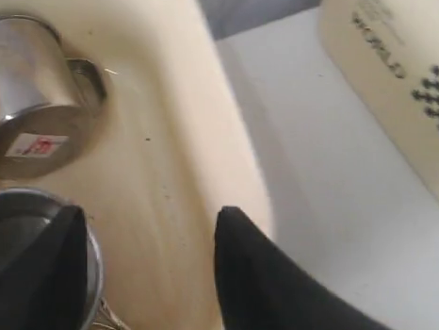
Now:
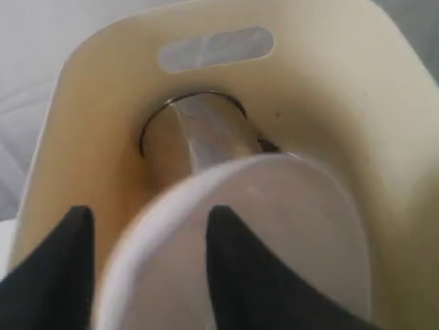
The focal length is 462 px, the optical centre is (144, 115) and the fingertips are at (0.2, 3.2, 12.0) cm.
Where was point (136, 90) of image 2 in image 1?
out of view
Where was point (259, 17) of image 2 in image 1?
out of view
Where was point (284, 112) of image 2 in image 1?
[96, 30]
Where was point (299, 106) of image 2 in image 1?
[107, 24]
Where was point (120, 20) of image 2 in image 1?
out of view
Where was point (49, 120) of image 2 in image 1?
out of view
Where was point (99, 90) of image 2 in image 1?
out of view
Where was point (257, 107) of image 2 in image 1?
[69, 27]
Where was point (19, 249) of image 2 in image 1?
out of view
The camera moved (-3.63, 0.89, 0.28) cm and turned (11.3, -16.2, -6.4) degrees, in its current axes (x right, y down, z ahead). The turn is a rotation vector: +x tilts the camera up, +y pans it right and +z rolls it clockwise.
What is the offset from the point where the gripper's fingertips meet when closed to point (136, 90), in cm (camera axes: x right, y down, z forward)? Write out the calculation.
Match in image 1: out of view, so can't triangulate
Estimated depth ≈ 31.5 cm
Right of the camera = (x - centre x) · depth / focal length = (136 - 144) · 31.5 / 462 = -0.5 cm
Down from the camera = (y - centre y) · depth / focal length = (90 - 115) · 31.5 / 462 = -1.7 cm
Offset = (right, down, depth) - fingertips = (-0.5, -1.7, 31.5) - (0.2, 3.2, 12.0) = (-0.7, -4.9, 19.5) cm
If I closed now, would that point be between the fingertips? no
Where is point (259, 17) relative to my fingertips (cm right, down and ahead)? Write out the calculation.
Match in image 1: out of view, so can't triangulate
Estimated depth ≈ 28.6 cm
Right of the camera = (x - centre x) · depth / focal length = (259 - 144) · 28.6 / 462 = 7.1 cm
Down from the camera = (y - centre y) · depth / focal length = (17 - 115) · 28.6 / 462 = -6.1 cm
Offset = (right, down, depth) - fingertips = (7.1, -6.1, 28.6) - (0.2, 3.2, 12.0) = (6.9, -9.3, 16.6) cm
If I closed now, would that point be between the fingertips? no
